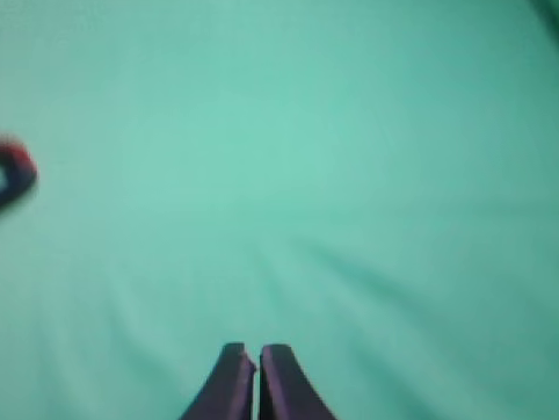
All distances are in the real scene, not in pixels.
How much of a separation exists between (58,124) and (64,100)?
2.4cm

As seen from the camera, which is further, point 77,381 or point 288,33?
point 288,33

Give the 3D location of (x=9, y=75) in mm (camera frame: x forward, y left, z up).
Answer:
(460, 220, 109)

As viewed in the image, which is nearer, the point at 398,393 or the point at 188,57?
the point at 398,393

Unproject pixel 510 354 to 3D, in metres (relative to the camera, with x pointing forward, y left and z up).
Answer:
(0.345, -0.137, -0.086)

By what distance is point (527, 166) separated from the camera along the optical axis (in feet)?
1.347

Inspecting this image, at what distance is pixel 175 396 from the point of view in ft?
1.083

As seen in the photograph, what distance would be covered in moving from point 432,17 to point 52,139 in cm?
32.3

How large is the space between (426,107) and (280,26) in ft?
0.471

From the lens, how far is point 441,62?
1.511 feet

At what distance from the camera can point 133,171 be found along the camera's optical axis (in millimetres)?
411

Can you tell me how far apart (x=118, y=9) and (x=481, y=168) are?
33.1cm

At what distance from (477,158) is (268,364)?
34.9 centimetres

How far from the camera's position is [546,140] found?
0.421 m

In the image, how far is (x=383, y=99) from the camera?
17.45 inches

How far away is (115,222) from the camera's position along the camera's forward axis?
1.277 ft

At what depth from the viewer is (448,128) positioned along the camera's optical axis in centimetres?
42.8

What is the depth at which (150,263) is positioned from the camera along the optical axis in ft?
1.224

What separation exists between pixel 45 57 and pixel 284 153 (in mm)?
222

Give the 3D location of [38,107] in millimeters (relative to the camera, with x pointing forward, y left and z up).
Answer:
(442, 189, 80)
